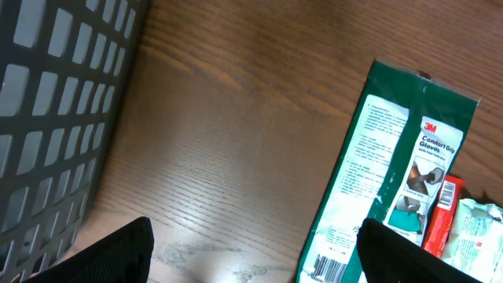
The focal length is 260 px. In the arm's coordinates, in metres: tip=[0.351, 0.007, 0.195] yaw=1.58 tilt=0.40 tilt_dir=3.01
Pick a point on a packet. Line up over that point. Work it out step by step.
Packet: pixel (441, 220)
Where the gripper would land: (241, 159)
Error right in the picture ≈ 0.238 m
Error up in the picture ≈ -0.070 m
Picture right, in the arm's axes = (cos(yaw), sin(yaw)) = (cos(1.58), sin(1.58)) = (-0.009, 1.000)
Picture up, in the arm's axes = (-sin(yaw), cos(yaw)) = (-1.000, -0.009)
Move = error right * picture right + error up * picture up = 0.238 * (-0.009, 1.000) + (-0.070) * (-1.000, -0.009) = (0.068, 0.239) m
Goal = tip + move = (0.351, 0.007) + (0.068, 0.239) = (0.419, 0.246) m
Length of the move = sqrt(0.068^2 + 0.239^2) = 0.248 m
Lined up before moving (within 0.02 m)? 0.248 >= 0.02, so no
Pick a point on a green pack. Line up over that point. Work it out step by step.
Green pack: pixel (411, 121)
Where the gripper would land: (241, 159)
Error right in the picture ≈ 0.193 m
Error up in the picture ≈ 0.047 m
Picture right, in the arm's axes = (cos(yaw), sin(yaw)) = (cos(1.58), sin(1.58)) = (-0.009, 1.000)
Picture up, in the arm's axes = (-sin(yaw), cos(yaw)) = (-1.000, -0.009)
Move = error right * picture right + error up * picture up = 0.193 * (-0.009, 1.000) + 0.047 * (-1.000, -0.009) = (-0.049, 0.193) m
Goal = tip + move = (0.351, 0.007) + (-0.049, 0.193) = (0.302, 0.200) m
Length of the move = sqrt((-0.049)^2 + 0.193^2) = 0.199 m
Lined up before moving (within 0.02 m)? 0.199 >= 0.02, so no
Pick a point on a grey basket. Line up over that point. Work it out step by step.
Grey basket: pixel (68, 38)
Where the gripper would land: (241, 159)
Error right in the picture ≈ -0.107 m
Error up in the picture ≈ 0.090 m
Picture right, in the arm's axes = (cos(yaw), sin(yaw)) = (cos(1.58), sin(1.58)) = (-0.009, 1.000)
Picture up, in the arm's axes = (-sin(yaw), cos(yaw)) = (-1.000, -0.009)
Move = error right * picture right + error up * picture up = -0.107 * (-0.009, 1.000) + 0.090 * (-1.000, -0.009) = (-0.089, -0.108) m
Goal = tip + move = (0.351, 0.007) + (-0.089, -0.108) = (0.262, -0.101) m
Length of the move = sqrt((-0.089)^2 + (-0.108)^2) = 0.140 m
Lined up before moving (within 0.02 m)? 0.140 >= 0.02, so no
